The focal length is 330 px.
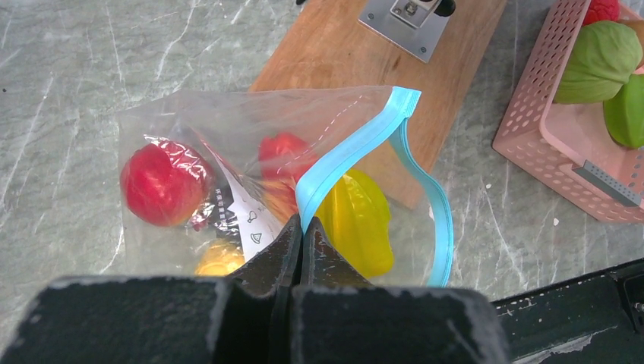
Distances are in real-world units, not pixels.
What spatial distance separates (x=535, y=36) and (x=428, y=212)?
0.317m

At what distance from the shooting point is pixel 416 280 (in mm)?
365

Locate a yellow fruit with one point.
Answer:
(357, 216)

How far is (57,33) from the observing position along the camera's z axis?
0.322 metres

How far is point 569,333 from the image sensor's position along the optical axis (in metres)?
0.394

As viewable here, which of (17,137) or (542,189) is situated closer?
(17,137)

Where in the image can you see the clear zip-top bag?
[227, 143]

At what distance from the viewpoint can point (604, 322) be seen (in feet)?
1.338

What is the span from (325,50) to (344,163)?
0.920 ft

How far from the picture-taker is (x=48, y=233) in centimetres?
29.3

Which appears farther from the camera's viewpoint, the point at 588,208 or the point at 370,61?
the point at 588,208

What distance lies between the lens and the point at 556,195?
42.7 centimetres

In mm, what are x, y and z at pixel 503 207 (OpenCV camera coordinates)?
(228, 29, 406)

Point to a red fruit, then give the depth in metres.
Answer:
(159, 185), 0.262 metres

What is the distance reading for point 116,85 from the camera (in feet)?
1.072

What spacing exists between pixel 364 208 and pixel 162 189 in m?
0.162

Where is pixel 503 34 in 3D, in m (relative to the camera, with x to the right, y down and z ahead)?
(0.255, -0.209, 0.452)

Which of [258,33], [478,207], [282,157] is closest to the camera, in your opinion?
[282,157]

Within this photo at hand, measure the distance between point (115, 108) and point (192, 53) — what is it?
9.7 centimetres

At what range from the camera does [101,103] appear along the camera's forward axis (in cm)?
32.1
